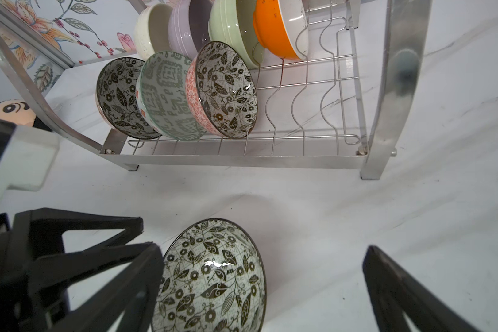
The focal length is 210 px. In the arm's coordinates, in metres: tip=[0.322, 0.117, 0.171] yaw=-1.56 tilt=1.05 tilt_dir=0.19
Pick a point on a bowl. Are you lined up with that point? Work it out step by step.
Bowl: at (216, 271)
Spot straight below the gripper: (302, 267)
Offset right in the picture: about -0.099 m
Offset up in the picture: about -0.003 m
Picture right, in the arm's axes = (cos(yaw), sin(yaw)) = (cos(-1.56), sin(-1.56)) = (0.011, -1.000)
Picture up, in the arm's axes = (-sin(yaw), cos(yaw)) = (1.000, 0.011)
Move = offset right * picture right + offset up * picture up = -0.099 * (0.011, -1.000) + (-0.003) * (1.000, 0.011) = (-0.004, 0.099) m
New position = tip + move = (0.322, 0.117) + (-0.004, 0.099) = (0.318, 0.216) m
Length of the move = sqrt((-0.004)^2 + 0.099^2) = 0.099 m
Lined up (within 0.02 m)? 0.099 >= 0.02, so no
